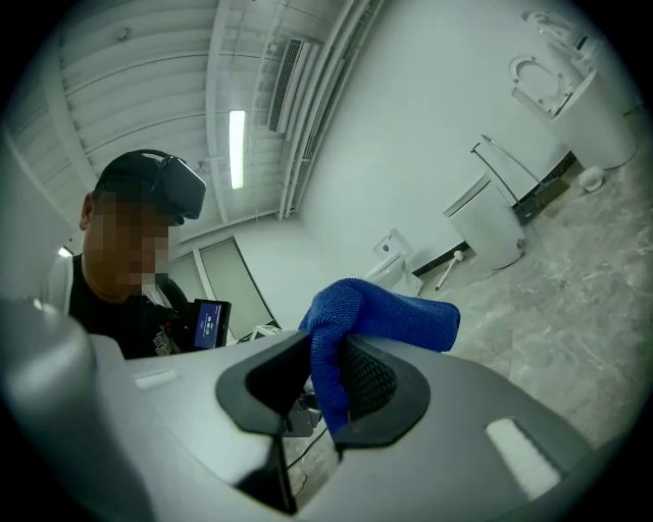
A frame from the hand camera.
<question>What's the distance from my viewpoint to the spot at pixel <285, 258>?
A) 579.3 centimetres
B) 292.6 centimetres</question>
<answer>B)</answer>
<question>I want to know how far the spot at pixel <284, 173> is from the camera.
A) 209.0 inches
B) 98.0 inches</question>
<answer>B)</answer>
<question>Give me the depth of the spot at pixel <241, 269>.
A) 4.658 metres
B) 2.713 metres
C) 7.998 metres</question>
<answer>B)</answer>
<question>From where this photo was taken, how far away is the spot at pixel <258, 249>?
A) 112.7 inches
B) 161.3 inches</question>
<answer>A)</answer>
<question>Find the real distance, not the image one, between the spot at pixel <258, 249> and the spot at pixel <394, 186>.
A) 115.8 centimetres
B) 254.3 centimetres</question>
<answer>B)</answer>
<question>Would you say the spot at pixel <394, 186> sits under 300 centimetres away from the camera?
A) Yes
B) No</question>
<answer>A)</answer>
